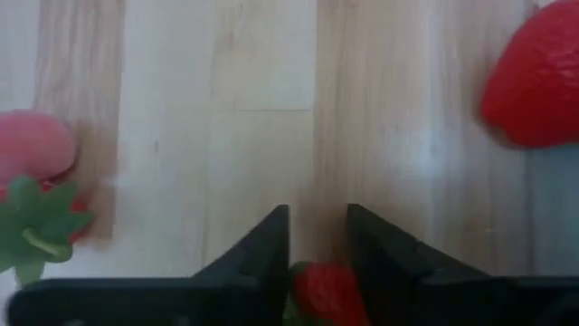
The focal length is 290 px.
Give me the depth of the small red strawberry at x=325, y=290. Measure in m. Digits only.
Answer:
0.084
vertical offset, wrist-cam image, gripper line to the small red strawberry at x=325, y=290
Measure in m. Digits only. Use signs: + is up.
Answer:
-0.007
